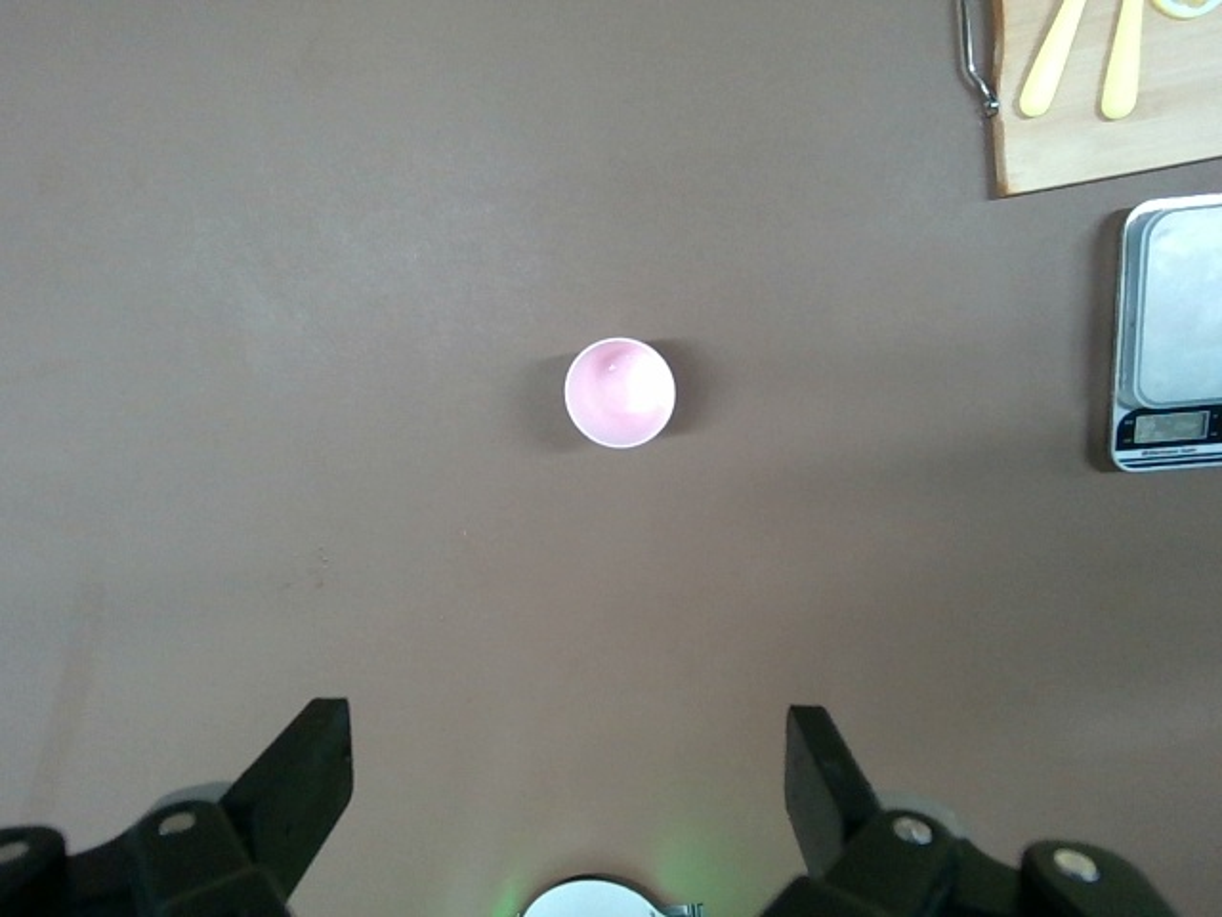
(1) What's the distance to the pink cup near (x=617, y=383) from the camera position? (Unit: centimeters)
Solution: 57.7 centimeters.
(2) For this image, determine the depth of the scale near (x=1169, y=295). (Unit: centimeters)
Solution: 53.3 centimeters.
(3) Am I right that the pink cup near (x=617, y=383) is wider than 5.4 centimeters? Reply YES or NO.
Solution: YES.
